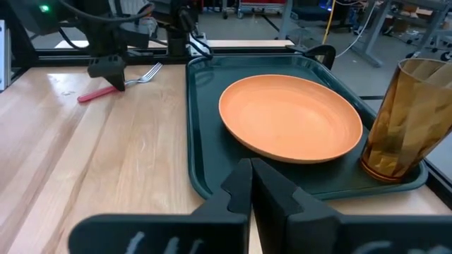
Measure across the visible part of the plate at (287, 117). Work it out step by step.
Physical size ≈ 23.3 cm
Edges: (219, 101), (360, 137)
Apparent size = √((360 - 219)² + (137 - 101)²) = 146 px
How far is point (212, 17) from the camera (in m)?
3.81
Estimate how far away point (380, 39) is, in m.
3.35
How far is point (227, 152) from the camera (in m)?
0.35
